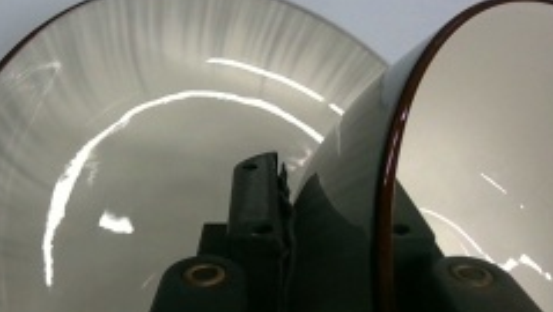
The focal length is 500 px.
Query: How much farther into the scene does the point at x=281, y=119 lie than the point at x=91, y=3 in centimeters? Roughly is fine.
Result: 5
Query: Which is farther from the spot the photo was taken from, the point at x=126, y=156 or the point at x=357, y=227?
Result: point at x=126, y=156
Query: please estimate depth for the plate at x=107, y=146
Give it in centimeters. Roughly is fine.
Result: 15
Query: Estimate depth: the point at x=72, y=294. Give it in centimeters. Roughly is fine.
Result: 13
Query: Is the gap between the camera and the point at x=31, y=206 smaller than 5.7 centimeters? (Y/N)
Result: N
